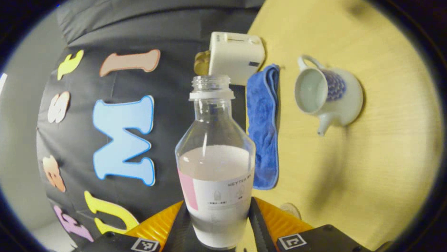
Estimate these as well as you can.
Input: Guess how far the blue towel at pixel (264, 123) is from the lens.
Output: Approx. 15.8 inches
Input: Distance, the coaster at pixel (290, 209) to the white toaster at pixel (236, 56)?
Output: Approx. 18.4 inches
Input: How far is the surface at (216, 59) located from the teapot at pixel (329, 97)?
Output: Approx. 13.8 inches
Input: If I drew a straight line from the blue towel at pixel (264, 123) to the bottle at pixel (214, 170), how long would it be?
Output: Approx. 13.1 inches
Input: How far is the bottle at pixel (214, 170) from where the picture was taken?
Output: Approx. 3.5 inches
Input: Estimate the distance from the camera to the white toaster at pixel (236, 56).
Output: Approx. 15.8 inches
